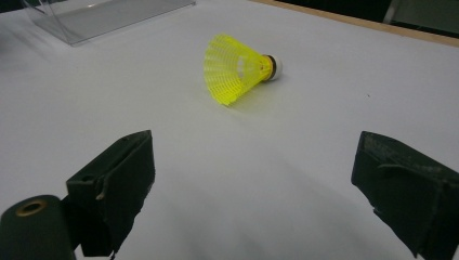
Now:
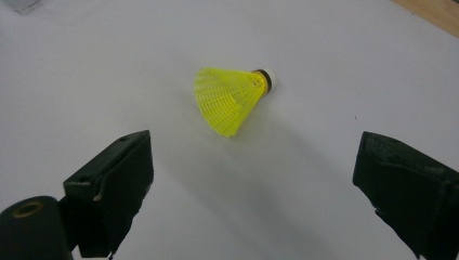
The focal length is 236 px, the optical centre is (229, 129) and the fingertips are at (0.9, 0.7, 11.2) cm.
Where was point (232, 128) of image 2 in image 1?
[233, 97]
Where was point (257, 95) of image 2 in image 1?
[261, 75]
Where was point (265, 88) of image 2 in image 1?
[270, 71]
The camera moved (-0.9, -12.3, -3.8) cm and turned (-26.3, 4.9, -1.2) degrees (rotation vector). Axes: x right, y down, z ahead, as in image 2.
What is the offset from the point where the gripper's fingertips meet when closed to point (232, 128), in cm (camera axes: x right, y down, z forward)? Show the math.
Match in image 1: (233, 97)
Lens distortion: small
With the camera's turn undone = (233, 97) rotated by (26.3, -4.9, 1.2) degrees = (213, -31)
Disparity in y = -31 - 128 = -159 px
Pixels from centre = -31 - 129 = -160 px
Depth = (focal length * move down - pixels from centre * move ahead) / disparity = (236 * (-12.3) - (-160) * (-3.8)) / (-159) = (-2902.8 - 608) / (-159) = -3510.8 / (-159) = 22.1 cm
Right of the camera = (x - centre x) * depth / focal length = (232 - 229) * 22.1 / 236 = 0.3 cm
Down from the camera = (y - centre y) * depth / focal length = (128 - 129) * 22.1 / 236 = -0.1 cm
From the fingertips = (right, down, depth) - fingertips = (0.3, -0.1, 22.1) - (0.9, 0.7, 11.2) = (-0.6, -0.8, 10.9) cm
Between the fingers? no
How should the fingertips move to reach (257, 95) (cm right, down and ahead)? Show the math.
Match in image 1: (261, 75)
Lens distortion: small
With the camera's turn undone = (261, 75) rotated by (26.3, -4.9, 1.2) degrees = (248, -61)
Disparity in y = -61 - 95 = -156 px
Pixels from centre = -61 - 129 = -190 px
Depth = (focal length * move down - pixels from centre * move ahead) / disparity = (236 * (-12.3) - (-190) * (-3.8)) / (-156) = (-2902.8 - 722) / (-156) = -3624.8 / (-156) = 23.2 cm
Right of the camera = (x - centre x) * depth / focal length = (257 - 229) * 23.2 / 236 = 2.8 cm
Down from the camera = (y - centre y) * depth / focal length = (95 - 129) * 23.2 / 236 = -3.3 cm
From the fingertips = (right, down, depth) - fingertips = (2.8, -3.3, 23.2) - (0.9, 0.7, 11.2) = (1.9, -4.0, 12.0) cm
Between the fingers? no
